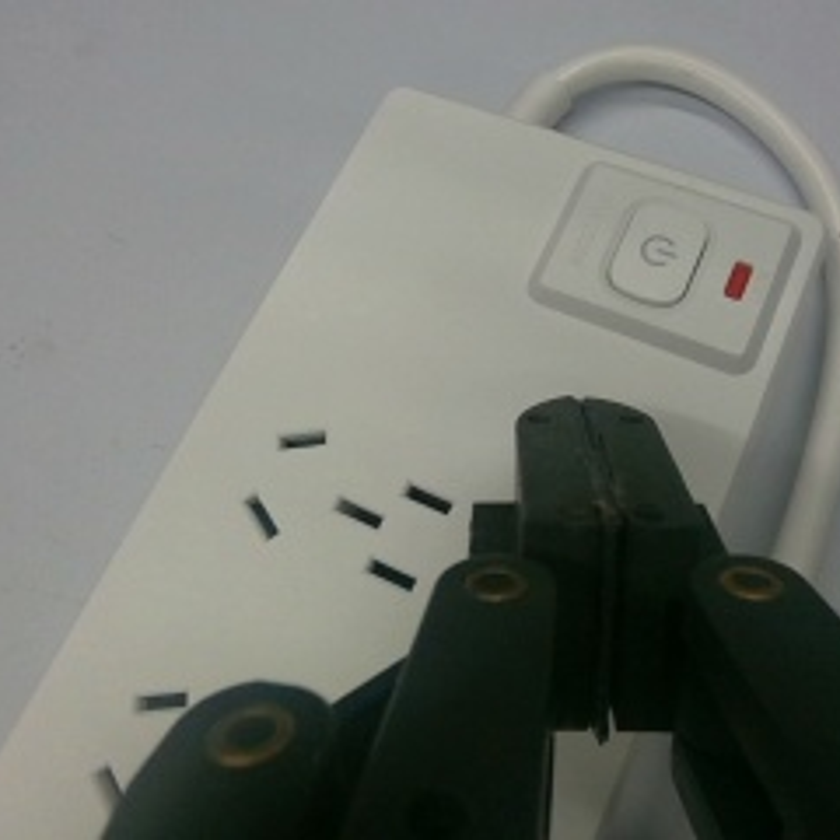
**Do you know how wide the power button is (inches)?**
About 0.5 inches

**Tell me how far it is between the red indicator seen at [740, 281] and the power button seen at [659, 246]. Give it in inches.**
About 0.6 inches

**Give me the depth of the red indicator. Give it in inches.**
About 4.8 inches

